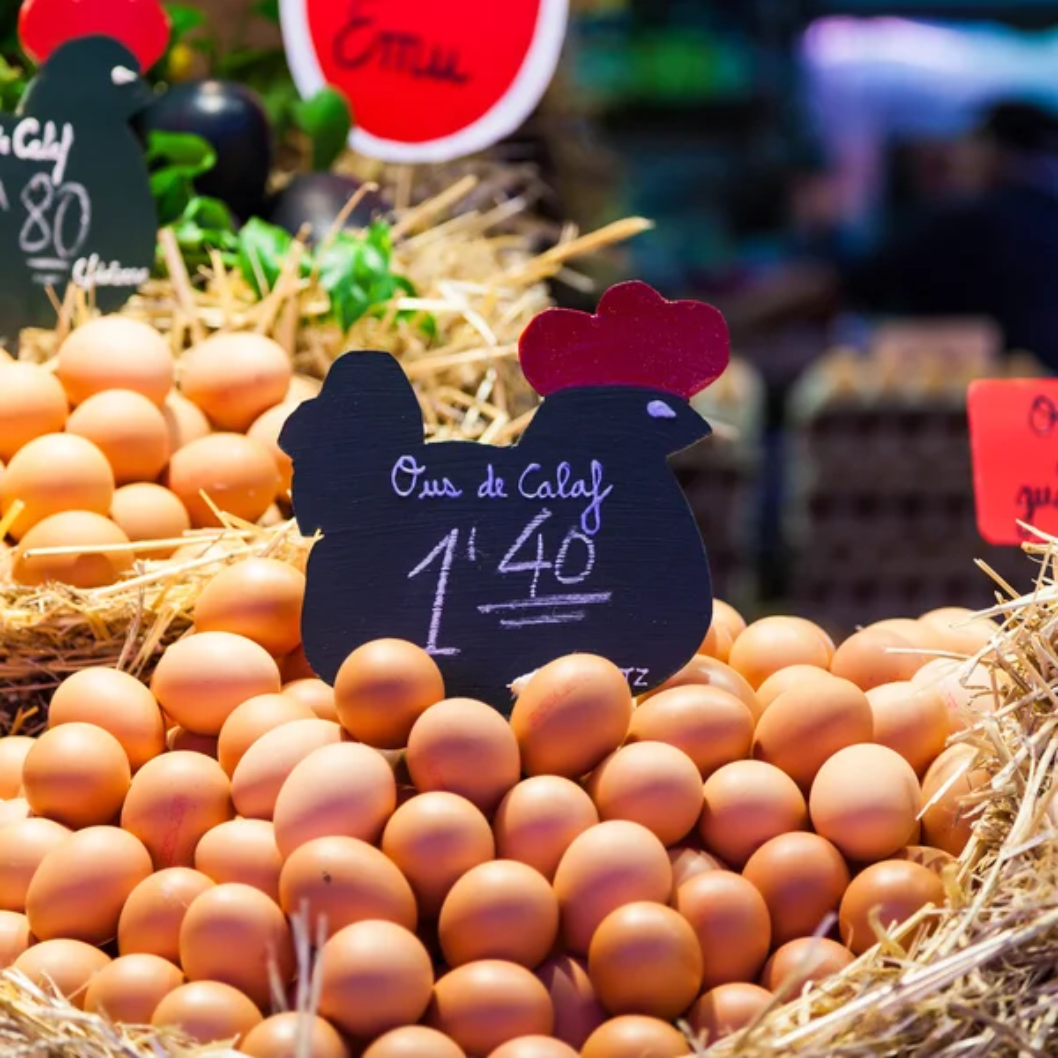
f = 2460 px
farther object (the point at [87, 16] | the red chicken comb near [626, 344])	The point at [87, 16]
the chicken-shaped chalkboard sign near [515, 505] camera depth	1.136 m
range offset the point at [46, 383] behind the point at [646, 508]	0.197 m
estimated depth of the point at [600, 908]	1.040 m
